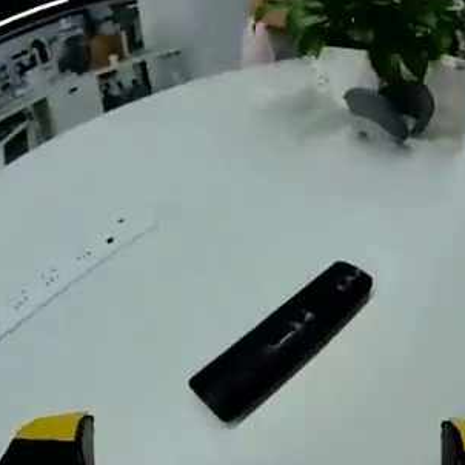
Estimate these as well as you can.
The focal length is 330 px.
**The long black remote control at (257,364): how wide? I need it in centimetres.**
Approximately 4 cm

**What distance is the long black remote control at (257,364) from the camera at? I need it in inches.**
Approximately 8 in

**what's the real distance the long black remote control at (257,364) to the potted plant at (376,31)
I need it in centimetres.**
Approximately 50 cm

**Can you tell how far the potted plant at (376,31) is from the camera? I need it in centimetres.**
Approximately 40 cm

